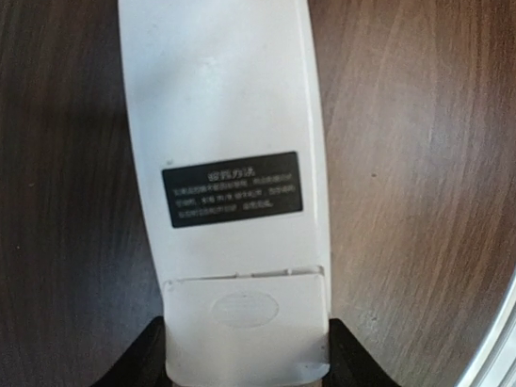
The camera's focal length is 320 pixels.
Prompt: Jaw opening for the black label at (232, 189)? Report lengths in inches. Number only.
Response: 0.6

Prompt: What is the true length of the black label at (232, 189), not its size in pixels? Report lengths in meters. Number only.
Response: 0.036

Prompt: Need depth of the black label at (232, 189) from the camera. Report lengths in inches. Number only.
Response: 3.3

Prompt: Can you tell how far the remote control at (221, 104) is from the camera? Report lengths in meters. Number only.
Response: 0.081

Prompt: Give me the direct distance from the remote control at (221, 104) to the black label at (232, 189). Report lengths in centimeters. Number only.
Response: 2.2

